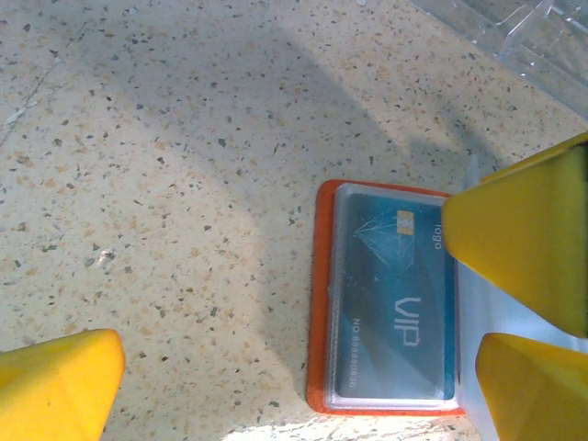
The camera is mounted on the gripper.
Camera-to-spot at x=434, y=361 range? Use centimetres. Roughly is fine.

15

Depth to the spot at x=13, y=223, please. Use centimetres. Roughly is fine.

14

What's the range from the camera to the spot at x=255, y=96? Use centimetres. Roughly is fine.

17

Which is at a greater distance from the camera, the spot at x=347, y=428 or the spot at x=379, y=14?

spot at x=379, y=14

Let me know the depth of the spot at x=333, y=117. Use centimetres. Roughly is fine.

18

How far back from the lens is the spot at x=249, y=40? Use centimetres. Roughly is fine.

18

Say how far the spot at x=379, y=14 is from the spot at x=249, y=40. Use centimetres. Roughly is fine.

8

